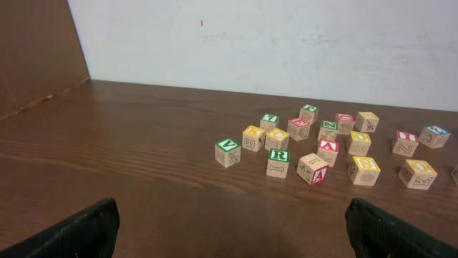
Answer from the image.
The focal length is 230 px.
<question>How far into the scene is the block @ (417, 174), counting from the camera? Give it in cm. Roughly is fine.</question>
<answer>32</answer>
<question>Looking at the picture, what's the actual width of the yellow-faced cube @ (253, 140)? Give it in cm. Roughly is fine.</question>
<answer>4</answer>
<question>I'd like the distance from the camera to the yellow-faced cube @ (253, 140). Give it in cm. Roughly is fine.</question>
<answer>39</answer>
